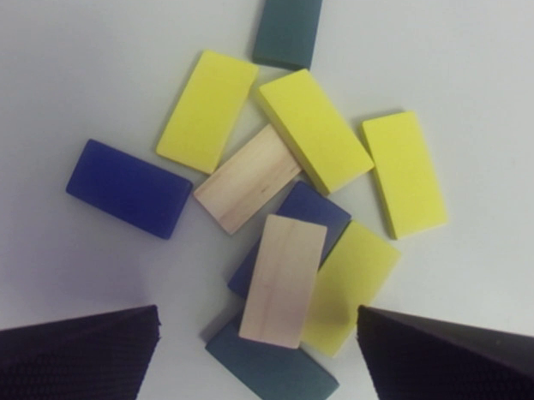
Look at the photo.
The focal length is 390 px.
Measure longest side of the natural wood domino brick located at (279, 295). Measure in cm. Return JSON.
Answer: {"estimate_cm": 4}
